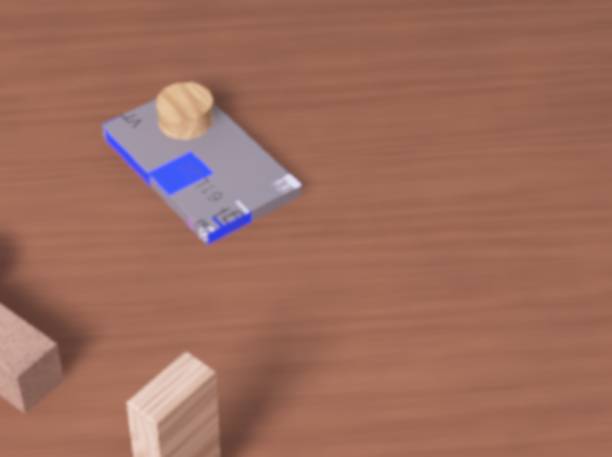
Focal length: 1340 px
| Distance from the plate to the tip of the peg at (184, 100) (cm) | 1.9 |
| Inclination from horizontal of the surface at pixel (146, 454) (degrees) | 90 |
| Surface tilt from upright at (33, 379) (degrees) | 0 |
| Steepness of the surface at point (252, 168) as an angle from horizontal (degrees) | 0 |
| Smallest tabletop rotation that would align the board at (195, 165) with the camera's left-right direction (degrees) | 53 |
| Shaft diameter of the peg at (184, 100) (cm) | 4.0 |
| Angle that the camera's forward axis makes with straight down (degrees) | 44 |
